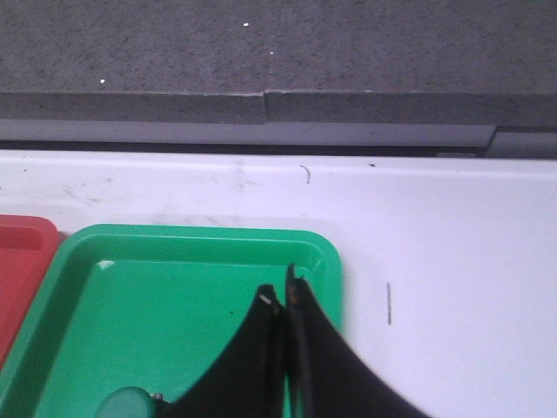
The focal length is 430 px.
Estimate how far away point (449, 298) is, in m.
0.367
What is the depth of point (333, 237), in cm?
41.2
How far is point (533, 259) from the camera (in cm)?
38.1
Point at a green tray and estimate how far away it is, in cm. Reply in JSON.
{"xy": [137, 305], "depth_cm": 38.7}
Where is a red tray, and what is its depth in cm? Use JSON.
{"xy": [28, 237], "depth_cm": 42.2}
